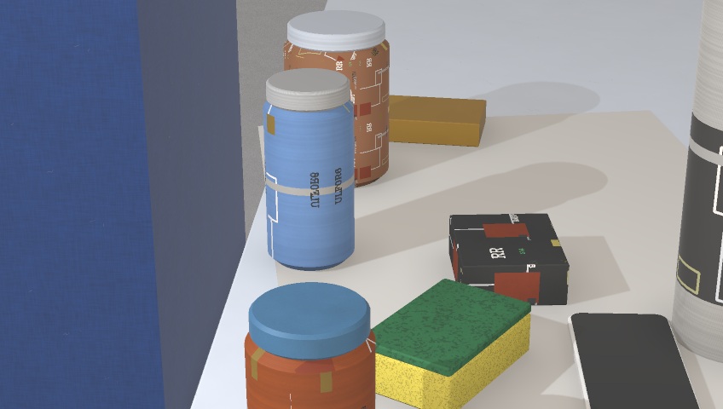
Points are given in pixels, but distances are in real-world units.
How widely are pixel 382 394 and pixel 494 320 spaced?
85mm

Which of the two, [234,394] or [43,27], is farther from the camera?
[43,27]

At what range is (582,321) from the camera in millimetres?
894

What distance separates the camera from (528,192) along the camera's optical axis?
3.687 ft

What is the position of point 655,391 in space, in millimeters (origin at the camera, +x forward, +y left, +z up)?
(810, -178, -114)

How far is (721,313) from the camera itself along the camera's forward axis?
2.777 feet

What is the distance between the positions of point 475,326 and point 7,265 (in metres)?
1.24

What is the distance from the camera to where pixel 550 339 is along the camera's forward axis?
888 millimetres

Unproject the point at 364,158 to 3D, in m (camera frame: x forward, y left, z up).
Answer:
(1.122, -0.003, 0.039)

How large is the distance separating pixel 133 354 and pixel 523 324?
120.3 cm

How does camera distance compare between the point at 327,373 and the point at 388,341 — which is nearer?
the point at 327,373

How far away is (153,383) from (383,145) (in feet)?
3.15

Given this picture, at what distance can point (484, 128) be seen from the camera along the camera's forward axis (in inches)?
50.14

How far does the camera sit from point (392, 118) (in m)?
1.23

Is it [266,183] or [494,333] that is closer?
[494,333]

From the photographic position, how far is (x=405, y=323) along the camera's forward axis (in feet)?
2.74

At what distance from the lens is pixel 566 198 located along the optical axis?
3.647 ft

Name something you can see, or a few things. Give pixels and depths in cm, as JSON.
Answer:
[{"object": "sponge", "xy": [448, 345], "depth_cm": 80.8}]
